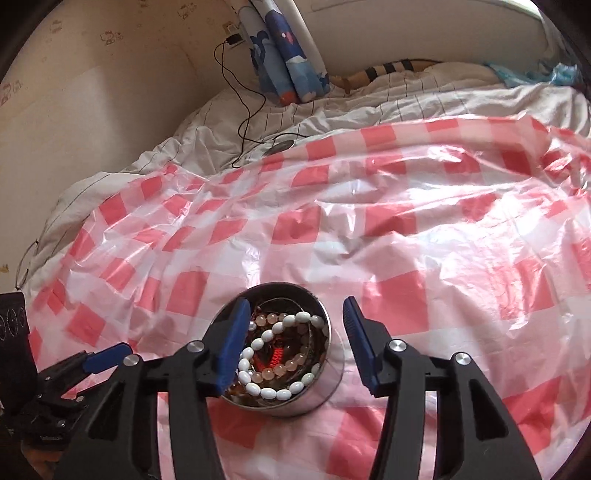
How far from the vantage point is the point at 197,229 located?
14.16 inches

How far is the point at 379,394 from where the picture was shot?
61mm

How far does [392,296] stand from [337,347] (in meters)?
0.063

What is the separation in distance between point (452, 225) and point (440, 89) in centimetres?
54.2

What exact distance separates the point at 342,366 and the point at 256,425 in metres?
0.079

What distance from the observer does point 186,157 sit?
1.818 ft

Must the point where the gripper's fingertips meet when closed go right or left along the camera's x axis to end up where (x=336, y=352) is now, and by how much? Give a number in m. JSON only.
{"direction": "right", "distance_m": 0.024}

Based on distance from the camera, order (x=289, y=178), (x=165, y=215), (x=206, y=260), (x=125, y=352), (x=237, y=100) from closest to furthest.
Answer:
(x=125, y=352) < (x=206, y=260) < (x=289, y=178) < (x=165, y=215) < (x=237, y=100)

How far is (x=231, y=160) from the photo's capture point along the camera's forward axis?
2.087ft

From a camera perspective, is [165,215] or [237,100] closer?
[165,215]

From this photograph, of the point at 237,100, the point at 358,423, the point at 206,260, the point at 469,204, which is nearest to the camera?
the point at 358,423

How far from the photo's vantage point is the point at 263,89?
69.2 cm

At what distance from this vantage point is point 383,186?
266mm

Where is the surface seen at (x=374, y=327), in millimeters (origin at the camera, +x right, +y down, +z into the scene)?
(33, 34, 89)

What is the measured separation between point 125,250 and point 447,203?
487 mm

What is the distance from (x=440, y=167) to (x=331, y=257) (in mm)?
196

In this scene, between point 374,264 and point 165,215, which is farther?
point 165,215

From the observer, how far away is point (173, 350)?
0.214 m

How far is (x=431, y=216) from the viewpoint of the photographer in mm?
207

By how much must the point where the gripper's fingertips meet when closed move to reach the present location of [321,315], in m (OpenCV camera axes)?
(0.015, 0.007, 0.015)

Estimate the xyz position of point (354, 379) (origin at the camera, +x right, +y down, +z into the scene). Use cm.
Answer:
(4.0, 9.2, 13.6)

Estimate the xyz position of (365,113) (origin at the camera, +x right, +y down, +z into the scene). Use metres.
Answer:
(0.173, -0.339, 0.481)

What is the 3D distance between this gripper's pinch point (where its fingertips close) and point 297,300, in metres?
0.036

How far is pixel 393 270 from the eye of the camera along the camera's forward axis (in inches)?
7.20

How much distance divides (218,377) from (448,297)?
15.5 centimetres

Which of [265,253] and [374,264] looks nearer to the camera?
[374,264]

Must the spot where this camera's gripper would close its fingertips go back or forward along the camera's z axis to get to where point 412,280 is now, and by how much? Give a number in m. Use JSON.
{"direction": "forward", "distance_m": 0.036}
